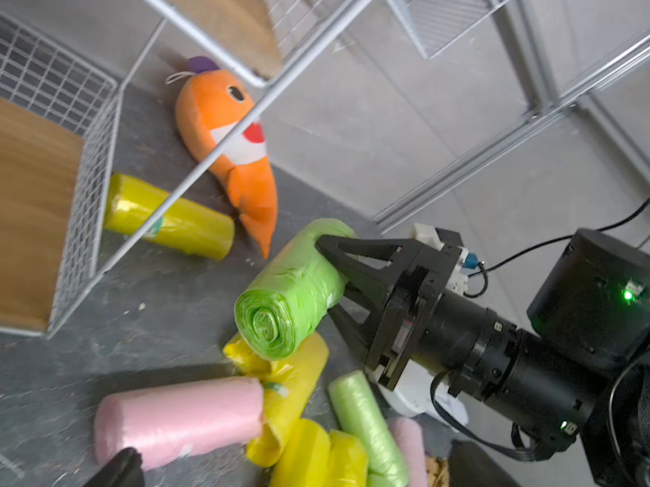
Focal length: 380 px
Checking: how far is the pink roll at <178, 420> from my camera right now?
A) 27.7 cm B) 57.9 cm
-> A) 27.7 cm
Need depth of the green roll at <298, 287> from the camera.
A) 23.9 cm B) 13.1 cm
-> A) 23.9 cm
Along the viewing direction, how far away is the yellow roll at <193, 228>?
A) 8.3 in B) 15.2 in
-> B) 15.2 in
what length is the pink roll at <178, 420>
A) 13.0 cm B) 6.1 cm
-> A) 13.0 cm
